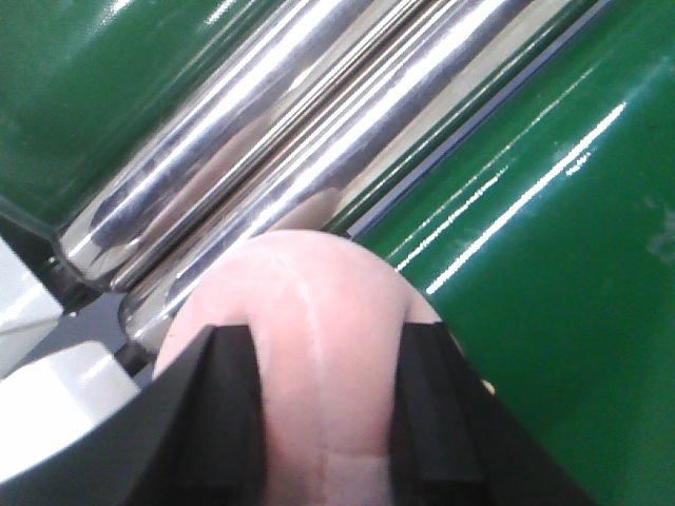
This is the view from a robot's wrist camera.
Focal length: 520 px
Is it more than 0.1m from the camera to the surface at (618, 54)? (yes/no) yes
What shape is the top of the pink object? Rounded, like a dome
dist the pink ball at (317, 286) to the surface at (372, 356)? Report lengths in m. 0.017
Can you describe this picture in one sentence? A close-up shows a blurry pink object with dark shapes on either side, in front of shiny metal bars and glossy green surfaces.
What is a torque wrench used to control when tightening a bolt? How much turning force is applied
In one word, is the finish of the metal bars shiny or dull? Shiny
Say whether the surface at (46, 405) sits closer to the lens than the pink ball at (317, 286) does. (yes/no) no
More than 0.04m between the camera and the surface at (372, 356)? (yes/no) yes
